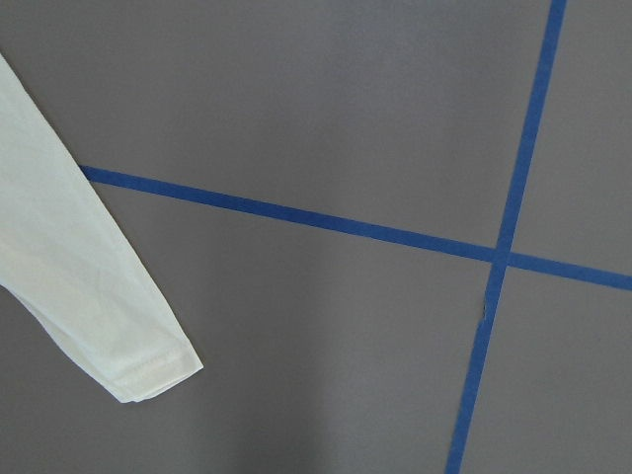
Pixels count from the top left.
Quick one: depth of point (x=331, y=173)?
31.9 cm.
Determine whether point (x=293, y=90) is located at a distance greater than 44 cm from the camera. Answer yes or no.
No.
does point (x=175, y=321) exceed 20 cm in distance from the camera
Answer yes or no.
Yes.
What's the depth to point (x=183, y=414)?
33.4 cm.
